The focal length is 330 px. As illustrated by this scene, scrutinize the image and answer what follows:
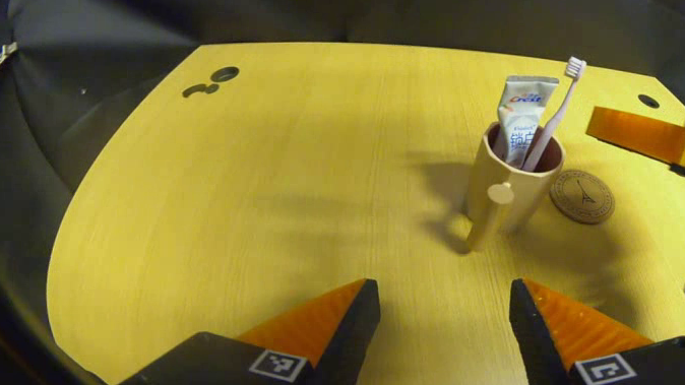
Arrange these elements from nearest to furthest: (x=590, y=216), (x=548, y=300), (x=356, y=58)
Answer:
1. (x=548, y=300)
2. (x=590, y=216)
3. (x=356, y=58)

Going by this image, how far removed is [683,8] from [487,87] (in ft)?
1.672

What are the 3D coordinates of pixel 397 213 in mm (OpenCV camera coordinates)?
(53, 24, 312)

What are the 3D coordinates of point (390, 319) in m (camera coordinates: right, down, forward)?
(0.031, 0.117, 0.246)

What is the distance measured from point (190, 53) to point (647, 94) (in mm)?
982

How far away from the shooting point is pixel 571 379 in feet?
0.198

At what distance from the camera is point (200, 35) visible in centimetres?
55.8

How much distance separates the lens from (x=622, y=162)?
0.320 m

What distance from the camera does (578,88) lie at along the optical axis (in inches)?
17.06

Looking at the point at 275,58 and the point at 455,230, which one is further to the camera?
the point at 275,58

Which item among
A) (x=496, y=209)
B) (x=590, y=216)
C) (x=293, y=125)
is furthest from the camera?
(x=293, y=125)

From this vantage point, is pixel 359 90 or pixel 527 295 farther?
pixel 359 90

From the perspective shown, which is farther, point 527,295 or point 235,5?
point 235,5

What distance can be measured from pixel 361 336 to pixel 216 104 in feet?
1.428

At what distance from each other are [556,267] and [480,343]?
0.367 feet

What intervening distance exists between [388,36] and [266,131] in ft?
1.015

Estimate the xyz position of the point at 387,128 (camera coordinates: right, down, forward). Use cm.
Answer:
(5.5, -9.0, 39.6)

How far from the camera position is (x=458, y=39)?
0.498 metres

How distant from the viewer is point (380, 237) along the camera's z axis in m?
0.297

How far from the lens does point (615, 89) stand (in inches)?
16.95

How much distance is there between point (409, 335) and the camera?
9.26 inches

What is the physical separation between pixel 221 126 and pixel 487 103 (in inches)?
15.01

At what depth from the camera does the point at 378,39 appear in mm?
529
